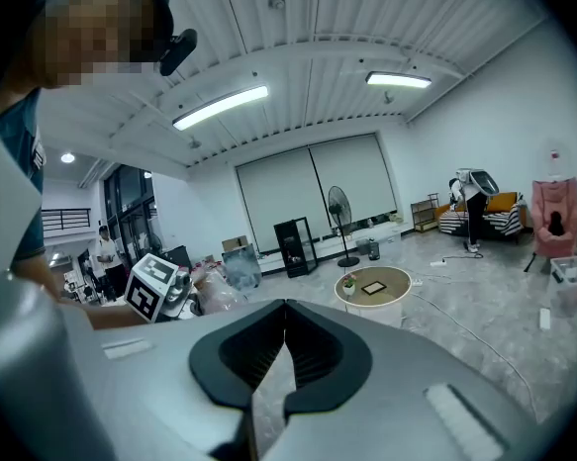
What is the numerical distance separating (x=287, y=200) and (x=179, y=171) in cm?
257.6

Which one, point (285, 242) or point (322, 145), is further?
point (322, 145)

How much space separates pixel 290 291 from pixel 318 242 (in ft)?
4.368

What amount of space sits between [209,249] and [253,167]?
221.9 cm

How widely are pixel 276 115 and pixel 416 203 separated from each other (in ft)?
11.819

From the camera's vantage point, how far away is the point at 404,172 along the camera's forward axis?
2.915 metres

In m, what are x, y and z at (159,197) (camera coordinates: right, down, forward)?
(-3.499, -0.918, 3.305)

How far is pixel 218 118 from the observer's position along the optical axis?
6.284 ft

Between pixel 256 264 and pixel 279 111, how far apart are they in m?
2.993

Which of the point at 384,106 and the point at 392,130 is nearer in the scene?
the point at 384,106

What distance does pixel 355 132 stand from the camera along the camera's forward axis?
2904 millimetres

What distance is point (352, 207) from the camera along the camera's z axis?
127.23 inches

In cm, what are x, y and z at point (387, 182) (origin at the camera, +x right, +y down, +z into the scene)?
(237.4, -116.3, 313.8)

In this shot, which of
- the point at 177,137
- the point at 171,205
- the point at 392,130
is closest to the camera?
the point at 177,137

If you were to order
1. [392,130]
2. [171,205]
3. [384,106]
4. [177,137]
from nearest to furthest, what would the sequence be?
[177,137] → [384,106] → [392,130] → [171,205]

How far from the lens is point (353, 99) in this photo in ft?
6.994

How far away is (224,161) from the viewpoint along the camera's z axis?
10.285ft

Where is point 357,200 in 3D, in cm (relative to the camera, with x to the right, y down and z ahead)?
(158.0, -69.4, 321.1)

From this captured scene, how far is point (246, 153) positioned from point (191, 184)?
1.576 meters

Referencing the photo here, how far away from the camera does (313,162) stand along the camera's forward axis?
3.201 metres

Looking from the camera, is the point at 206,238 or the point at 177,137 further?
the point at 206,238

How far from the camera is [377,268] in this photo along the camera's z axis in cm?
123.6

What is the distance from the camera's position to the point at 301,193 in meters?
3.275
